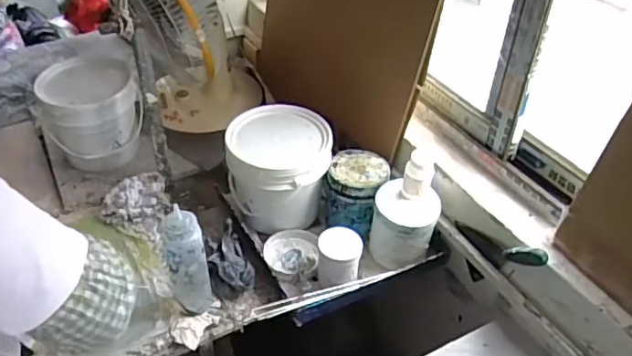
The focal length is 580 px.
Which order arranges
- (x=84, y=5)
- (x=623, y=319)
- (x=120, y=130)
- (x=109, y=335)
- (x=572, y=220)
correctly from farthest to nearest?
1. (x=84, y=5)
2. (x=120, y=130)
3. (x=572, y=220)
4. (x=623, y=319)
5. (x=109, y=335)

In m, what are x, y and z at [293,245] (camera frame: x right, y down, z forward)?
(-0.045, 0.134, 1.149)

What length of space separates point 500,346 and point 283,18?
36.47 inches

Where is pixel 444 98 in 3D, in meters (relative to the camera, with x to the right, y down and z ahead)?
(0.248, -0.155, 1.121)

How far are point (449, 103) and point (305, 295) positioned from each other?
0.456 m

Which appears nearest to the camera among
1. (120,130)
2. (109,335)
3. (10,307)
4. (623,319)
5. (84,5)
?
(10,307)

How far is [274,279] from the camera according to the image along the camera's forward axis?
1049mm

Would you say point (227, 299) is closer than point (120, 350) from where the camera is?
No

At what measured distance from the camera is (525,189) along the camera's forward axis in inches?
39.05

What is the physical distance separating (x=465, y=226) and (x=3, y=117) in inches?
47.61

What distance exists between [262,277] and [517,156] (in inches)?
20.21

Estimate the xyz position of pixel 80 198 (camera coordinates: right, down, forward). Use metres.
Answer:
(-0.509, 0.044, 1.240)

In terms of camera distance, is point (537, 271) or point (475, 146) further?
point (475, 146)

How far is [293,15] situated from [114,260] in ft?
3.157

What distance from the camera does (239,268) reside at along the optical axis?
105.0cm

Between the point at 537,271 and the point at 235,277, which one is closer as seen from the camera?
the point at 537,271

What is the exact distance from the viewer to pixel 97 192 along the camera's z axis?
1.265 meters

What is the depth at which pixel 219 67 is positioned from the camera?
4.504 ft

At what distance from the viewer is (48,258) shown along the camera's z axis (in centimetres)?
50.9

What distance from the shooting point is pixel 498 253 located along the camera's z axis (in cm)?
98.5

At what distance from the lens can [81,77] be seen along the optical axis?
1.281 meters

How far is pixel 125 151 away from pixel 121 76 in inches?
6.62

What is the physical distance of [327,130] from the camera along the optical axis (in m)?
1.132
